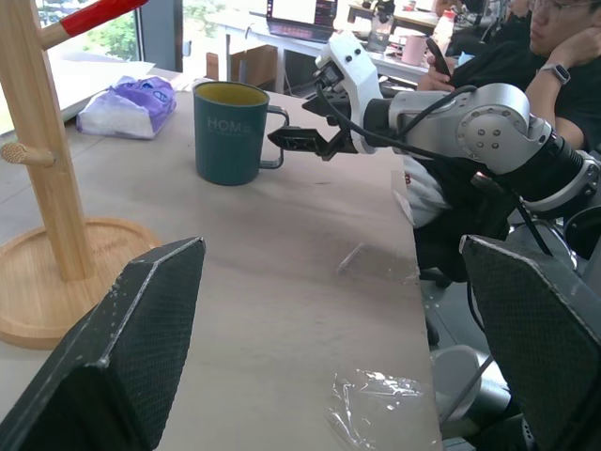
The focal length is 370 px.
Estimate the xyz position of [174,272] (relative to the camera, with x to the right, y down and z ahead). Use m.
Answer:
(-0.027, 0.010, 0.080)

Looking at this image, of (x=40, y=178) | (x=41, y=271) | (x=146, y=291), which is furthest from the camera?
(x=41, y=271)

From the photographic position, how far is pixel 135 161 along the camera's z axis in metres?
0.43

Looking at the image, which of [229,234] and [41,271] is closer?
[41,271]

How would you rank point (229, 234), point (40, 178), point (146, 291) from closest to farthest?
1. point (146, 291)
2. point (40, 178)
3. point (229, 234)

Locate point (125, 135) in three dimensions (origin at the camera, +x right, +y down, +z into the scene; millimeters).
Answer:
(-225, -118, 470)

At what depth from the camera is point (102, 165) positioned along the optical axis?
41.3 centimetres

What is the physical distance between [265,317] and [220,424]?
84 millimetres

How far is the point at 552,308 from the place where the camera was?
0.07m

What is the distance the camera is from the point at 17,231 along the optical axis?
12.10 inches

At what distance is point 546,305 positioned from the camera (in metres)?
0.07

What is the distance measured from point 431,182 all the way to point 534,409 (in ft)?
3.08

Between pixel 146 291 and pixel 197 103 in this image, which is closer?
pixel 146 291

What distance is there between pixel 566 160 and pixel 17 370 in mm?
421

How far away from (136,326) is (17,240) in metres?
0.29

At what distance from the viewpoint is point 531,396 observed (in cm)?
7.3

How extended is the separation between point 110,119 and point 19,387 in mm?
345

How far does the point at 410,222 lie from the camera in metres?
0.42

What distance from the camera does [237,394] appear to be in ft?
0.75

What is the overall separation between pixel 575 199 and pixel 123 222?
0.39 m

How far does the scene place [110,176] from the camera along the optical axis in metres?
0.40

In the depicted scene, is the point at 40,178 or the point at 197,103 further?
the point at 197,103

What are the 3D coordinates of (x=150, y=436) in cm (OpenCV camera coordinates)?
(-2.7, 3.8, 6.6)
